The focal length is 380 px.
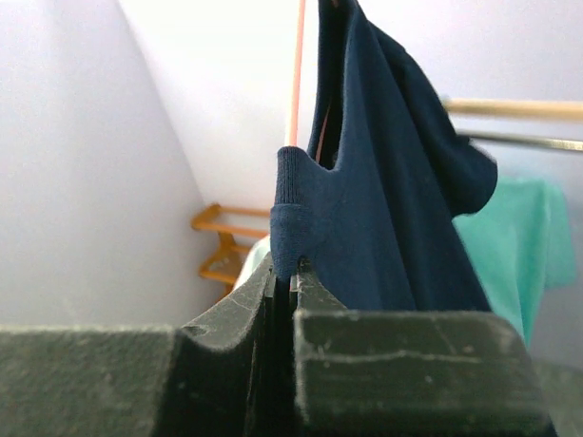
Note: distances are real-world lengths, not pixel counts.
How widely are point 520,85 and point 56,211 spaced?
2.886 ft

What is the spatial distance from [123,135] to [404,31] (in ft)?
2.146

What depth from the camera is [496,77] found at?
21.19 inches

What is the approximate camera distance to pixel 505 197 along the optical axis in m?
0.520

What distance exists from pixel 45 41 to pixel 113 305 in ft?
1.913

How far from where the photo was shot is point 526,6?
476mm

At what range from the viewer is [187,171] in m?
1.031

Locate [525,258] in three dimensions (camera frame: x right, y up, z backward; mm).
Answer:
(350, -60, -544)

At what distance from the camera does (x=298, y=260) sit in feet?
0.398

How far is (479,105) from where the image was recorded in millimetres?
390

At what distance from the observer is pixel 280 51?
70.2cm

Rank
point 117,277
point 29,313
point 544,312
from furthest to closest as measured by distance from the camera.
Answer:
point 117,277, point 29,313, point 544,312

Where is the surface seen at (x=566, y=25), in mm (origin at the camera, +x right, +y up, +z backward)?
(356, 251, -465)

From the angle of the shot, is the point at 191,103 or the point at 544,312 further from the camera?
the point at 191,103

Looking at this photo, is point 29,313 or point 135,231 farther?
point 135,231

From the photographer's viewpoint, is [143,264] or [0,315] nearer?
[0,315]

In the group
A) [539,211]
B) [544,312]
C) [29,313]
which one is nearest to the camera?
[539,211]

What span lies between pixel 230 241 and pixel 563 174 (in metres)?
0.839

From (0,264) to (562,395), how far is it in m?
1.083

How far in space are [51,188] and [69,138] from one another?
11.1 cm

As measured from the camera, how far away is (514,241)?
1.744 ft

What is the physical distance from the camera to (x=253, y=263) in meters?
0.579

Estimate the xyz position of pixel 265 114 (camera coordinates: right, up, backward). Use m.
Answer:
(-0.055, 0.224, -0.804)
